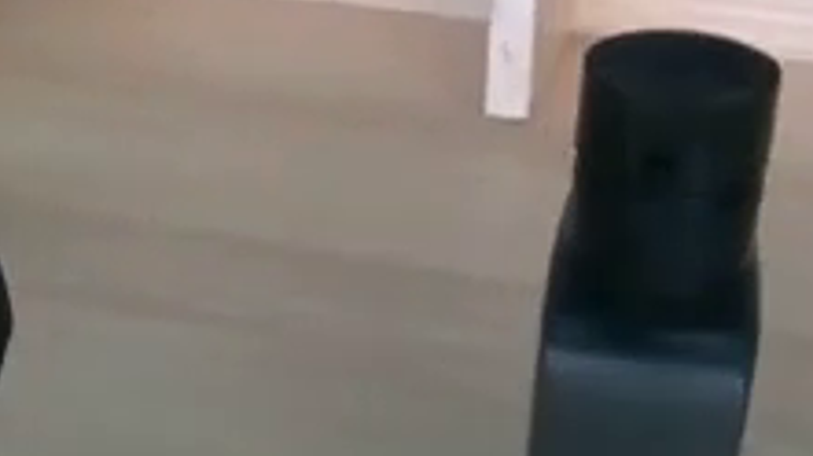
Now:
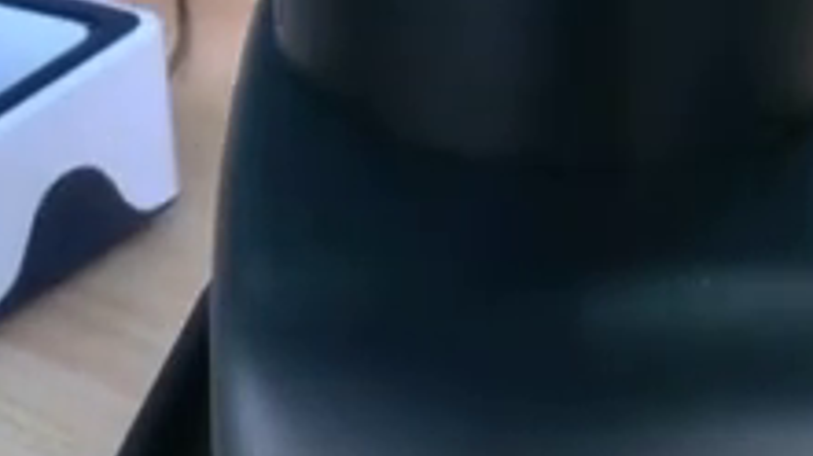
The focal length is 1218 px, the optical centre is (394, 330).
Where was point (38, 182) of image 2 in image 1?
out of view
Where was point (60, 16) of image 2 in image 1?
out of view
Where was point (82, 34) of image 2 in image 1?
out of view
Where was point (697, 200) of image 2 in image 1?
on the gripper
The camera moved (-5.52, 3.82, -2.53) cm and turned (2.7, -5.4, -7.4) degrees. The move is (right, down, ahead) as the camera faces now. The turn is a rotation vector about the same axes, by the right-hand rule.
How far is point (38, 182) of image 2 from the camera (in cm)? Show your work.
Same point in image 1: out of view, so can't triangulate
Depth by eye ~ 35.0 cm
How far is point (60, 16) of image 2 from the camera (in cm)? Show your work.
Same point in image 1: out of view, so can't triangulate
Depth by eye ~ 38.9 cm
